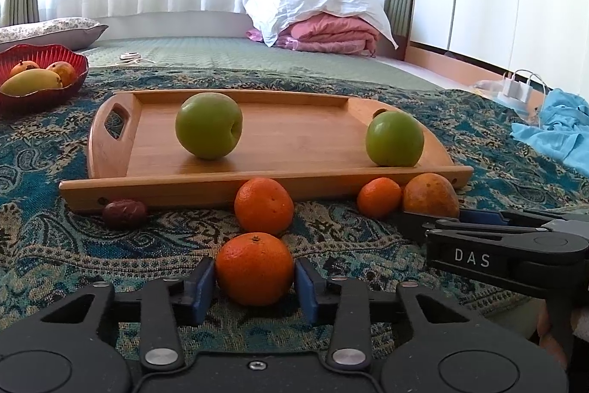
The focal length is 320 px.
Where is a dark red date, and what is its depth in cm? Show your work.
Position in the image: (124, 213)
Opposite edges: (123, 199), (126, 229)
Size in the image = √((126 − 123)² + (229 − 199)²) = 30 px
Physical size ≈ 1.9 cm
Distance = focal length × physical size / size in the image = 320 × 1.9 / 30 = 20.3 cm
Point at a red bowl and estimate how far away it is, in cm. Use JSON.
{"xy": [30, 77], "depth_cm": 38.0}
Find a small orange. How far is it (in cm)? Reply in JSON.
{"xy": [255, 268], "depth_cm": 13.9}
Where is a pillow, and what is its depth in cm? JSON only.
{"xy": [36, 34], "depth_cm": 97.0}
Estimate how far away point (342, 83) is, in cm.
70.3
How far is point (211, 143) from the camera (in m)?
0.256
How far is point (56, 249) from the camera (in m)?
0.160
